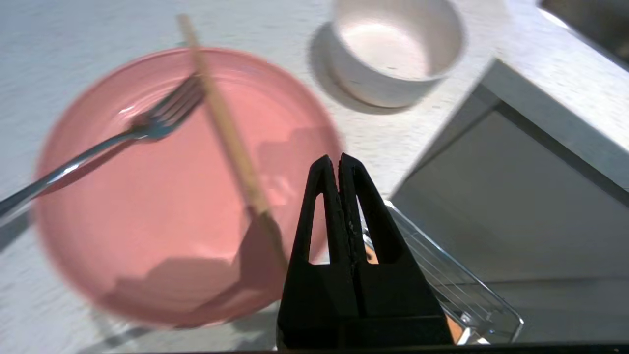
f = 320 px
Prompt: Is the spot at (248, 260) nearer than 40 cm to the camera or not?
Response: yes

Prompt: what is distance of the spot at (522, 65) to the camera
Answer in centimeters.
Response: Its depth is about 35.6 cm.

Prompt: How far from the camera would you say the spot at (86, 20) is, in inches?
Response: Depth: 12.1 in.

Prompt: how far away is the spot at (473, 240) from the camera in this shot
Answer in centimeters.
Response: 65.1 cm, roughly.

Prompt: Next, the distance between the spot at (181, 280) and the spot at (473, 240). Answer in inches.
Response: I'd say 23.9 in.

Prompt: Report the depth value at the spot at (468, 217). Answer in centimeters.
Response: Roughly 60.6 cm.

